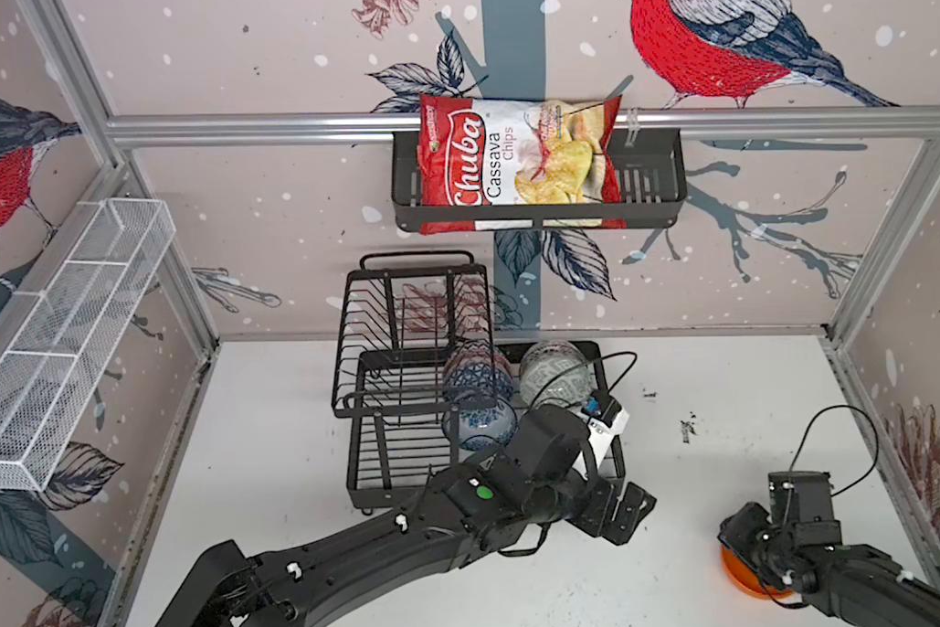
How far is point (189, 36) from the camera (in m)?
0.912
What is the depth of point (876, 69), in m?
0.923
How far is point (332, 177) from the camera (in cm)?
104.9
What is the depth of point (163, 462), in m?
1.129
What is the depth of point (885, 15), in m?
0.869
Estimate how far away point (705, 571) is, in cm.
94.1
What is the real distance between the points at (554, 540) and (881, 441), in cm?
74.8
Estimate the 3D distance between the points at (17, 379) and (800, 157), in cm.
111.8
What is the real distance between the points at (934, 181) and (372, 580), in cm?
103.7
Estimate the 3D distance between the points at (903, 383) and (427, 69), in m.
0.921
